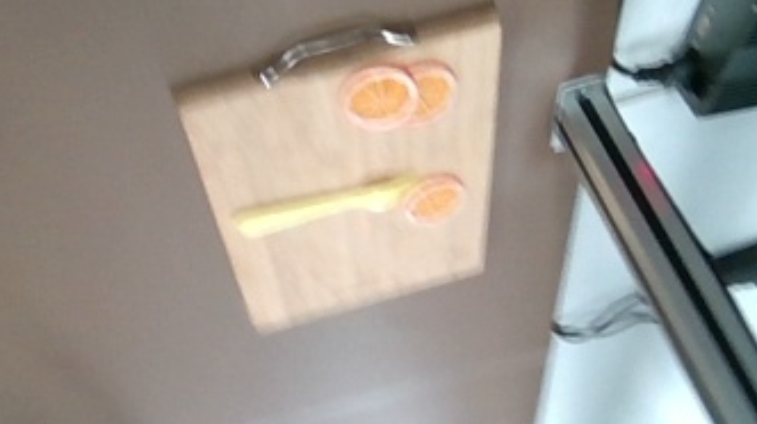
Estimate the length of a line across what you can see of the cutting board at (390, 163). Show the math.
Actual size ≈ 23.9 cm
Edge pixels: (213, 212), (492, 136)
Size in the image = √((492 − 213)² + (212 − 136)²) = 289 px
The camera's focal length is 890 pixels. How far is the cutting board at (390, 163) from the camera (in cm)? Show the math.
Distance = focal length × actual size / size in the image = 890 × 23.9 / 289 = 73.6 cm
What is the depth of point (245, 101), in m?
0.633
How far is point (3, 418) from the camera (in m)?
0.956
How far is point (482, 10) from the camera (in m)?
0.632
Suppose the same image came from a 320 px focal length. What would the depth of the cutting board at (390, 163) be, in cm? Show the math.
Distance = focal length × actual size / size in the image = 320 × 23.9 / 289 = 26.5 cm
